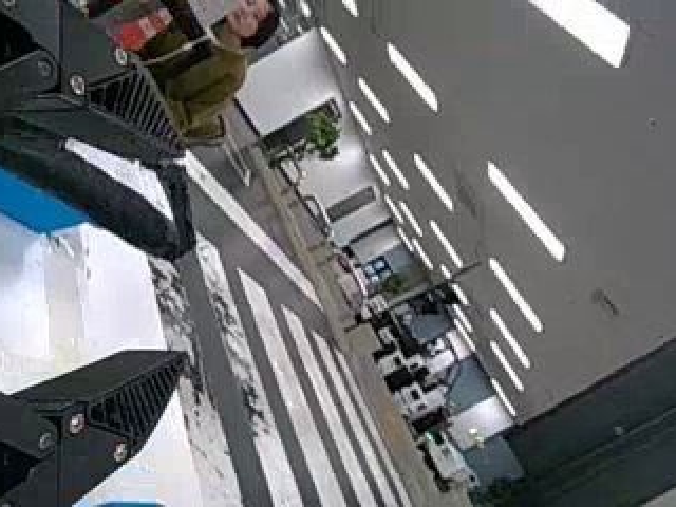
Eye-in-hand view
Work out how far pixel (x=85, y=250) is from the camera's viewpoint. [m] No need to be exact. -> 0.6 meters from the camera.
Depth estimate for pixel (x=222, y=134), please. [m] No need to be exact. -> The depth is 2.2 meters.
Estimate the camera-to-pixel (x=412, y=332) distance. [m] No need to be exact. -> Close to 8.9 meters.
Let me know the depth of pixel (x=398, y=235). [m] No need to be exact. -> 8.1 meters or so.
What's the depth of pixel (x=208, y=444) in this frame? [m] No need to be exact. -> Close to 2.1 meters.
